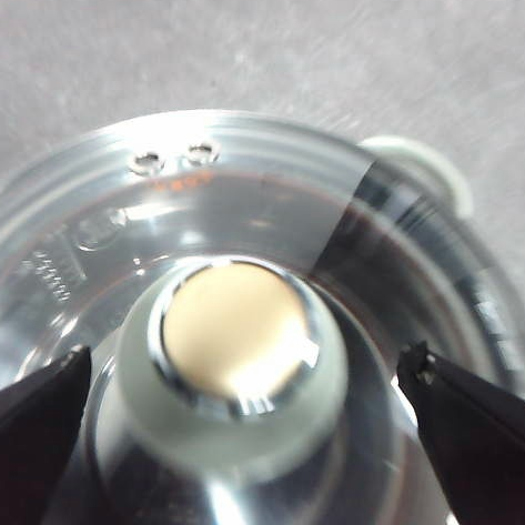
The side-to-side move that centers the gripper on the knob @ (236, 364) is 0.003m to the left.
